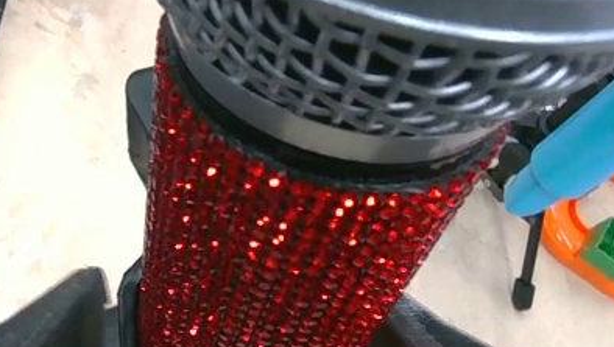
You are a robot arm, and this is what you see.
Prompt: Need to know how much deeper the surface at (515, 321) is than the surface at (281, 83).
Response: 431 mm.

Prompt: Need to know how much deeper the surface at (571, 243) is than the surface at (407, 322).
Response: 410 mm.

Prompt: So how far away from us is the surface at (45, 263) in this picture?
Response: 422 mm.

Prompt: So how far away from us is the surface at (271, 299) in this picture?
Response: 89 mm.

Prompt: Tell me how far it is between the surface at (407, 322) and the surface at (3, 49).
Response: 459 mm.

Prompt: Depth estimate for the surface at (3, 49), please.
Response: 483 mm.

